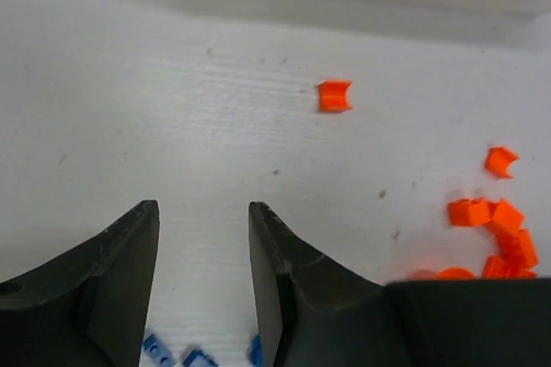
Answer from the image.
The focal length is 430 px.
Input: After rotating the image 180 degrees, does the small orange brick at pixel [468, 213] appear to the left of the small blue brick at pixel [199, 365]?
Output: yes
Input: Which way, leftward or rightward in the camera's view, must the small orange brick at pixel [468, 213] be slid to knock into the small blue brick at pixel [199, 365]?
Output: leftward
